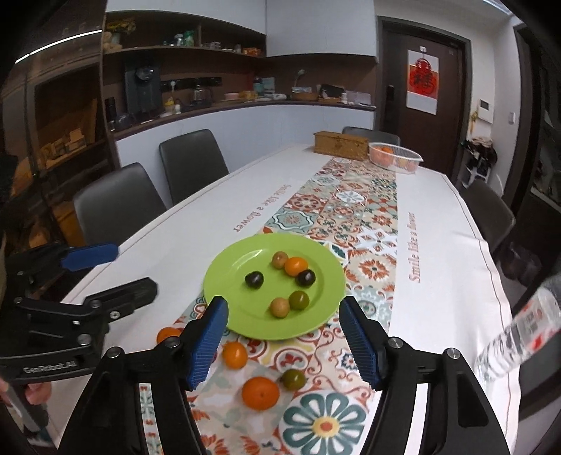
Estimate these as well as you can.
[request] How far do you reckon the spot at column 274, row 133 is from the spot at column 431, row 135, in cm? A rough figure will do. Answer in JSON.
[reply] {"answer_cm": 160}
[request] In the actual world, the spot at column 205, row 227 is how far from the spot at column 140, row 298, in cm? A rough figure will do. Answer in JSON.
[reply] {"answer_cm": 38}
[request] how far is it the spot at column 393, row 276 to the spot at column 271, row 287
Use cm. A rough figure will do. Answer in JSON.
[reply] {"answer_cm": 21}
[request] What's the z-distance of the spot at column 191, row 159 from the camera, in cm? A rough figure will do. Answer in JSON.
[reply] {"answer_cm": 99}
